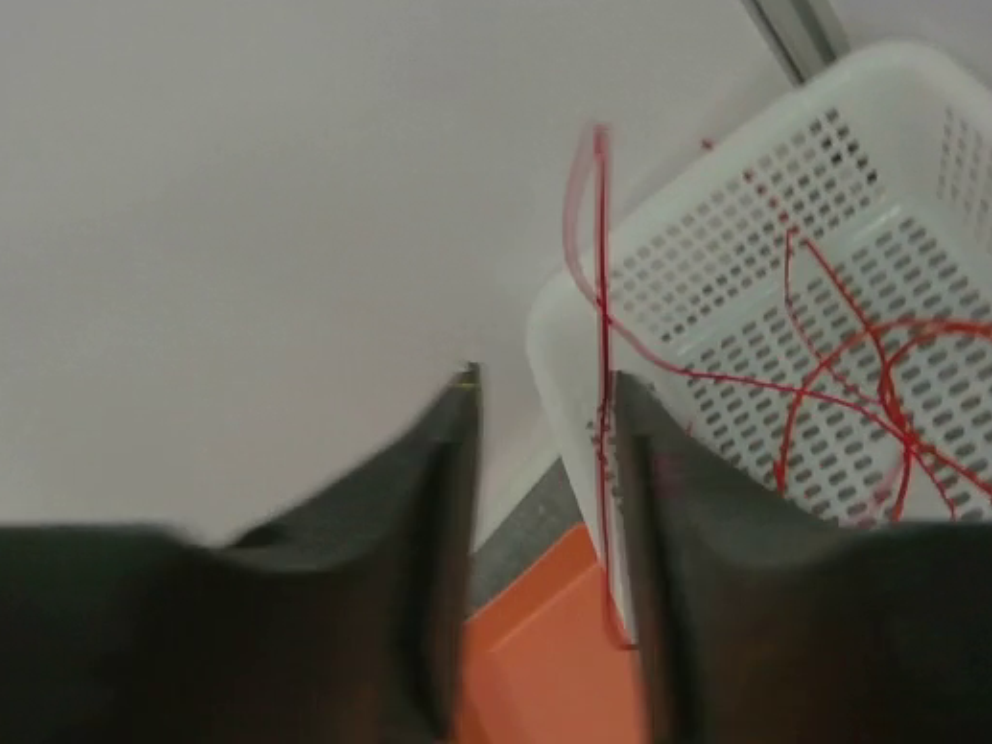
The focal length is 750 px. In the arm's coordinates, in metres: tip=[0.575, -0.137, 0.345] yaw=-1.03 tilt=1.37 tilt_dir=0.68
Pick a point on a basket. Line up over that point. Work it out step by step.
Basket: at (939, 206)
Where the gripper would land: (906, 548)
Error right in the image ≈ 0.057 m
Error up in the image ≈ 0.177 m
Image right, in the arm's axes = (cos(yaw), sin(yaw)) = (cos(-1.03), sin(-1.03)) = (0.515, -0.857)
Image up, in the arm's axes = (-sin(yaw), cos(yaw)) = (0.857, 0.515)
Move = error right × image right + error up × image up = 0.057 × (0.515, -0.857) + 0.177 × (0.857, 0.515) = (0.181, 0.042) m
Goal = tip + move = (0.575, -0.137) + (0.181, 0.042) = (0.756, -0.095) m
Distance to move = √(0.181² + 0.042²) = 0.186 m
Lined up already (within 0.02 m)? 0.186 ≥ 0.02, so no
